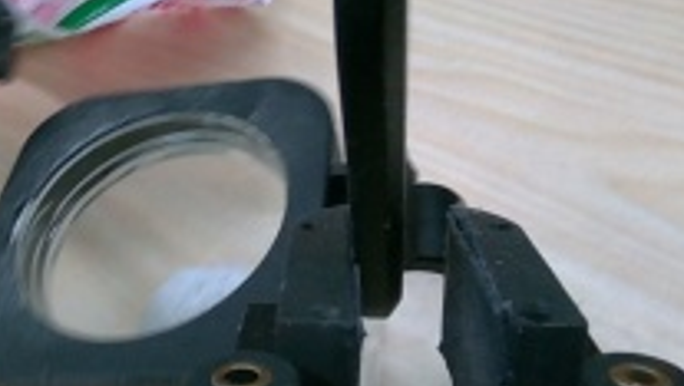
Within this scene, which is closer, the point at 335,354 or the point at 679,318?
the point at 335,354

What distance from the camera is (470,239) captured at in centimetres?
9.4

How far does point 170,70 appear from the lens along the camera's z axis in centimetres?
30.4

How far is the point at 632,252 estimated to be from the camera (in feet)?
0.698

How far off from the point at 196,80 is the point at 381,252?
0.226 m

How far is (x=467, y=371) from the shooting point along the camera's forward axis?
0.292ft

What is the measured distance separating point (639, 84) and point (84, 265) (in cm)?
20.3

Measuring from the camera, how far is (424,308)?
0.697ft

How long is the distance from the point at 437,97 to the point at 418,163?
32mm

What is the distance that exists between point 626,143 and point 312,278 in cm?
18.6

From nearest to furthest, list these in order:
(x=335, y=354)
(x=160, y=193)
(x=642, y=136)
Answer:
(x=335, y=354)
(x=642, y=136)
(x=160, y=193)

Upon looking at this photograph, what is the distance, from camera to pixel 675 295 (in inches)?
7.93

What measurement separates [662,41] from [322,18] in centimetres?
13.4

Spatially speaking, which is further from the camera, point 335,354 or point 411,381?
point 411,381

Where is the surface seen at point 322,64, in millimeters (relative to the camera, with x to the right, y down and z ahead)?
(-8, -51, 289)

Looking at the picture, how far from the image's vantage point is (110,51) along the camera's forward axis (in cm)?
31.9

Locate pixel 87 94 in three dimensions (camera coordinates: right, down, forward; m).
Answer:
(-0.107, -0.042, 0.304)

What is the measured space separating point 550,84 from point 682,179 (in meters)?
0.059

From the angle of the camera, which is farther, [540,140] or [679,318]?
[540,140]

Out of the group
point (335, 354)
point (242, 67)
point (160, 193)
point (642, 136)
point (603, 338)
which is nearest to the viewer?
point (335, 354)

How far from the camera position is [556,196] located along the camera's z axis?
0.230 m

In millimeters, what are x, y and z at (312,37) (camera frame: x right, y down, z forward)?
(-12, -64, 300)

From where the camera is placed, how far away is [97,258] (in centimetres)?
24.6
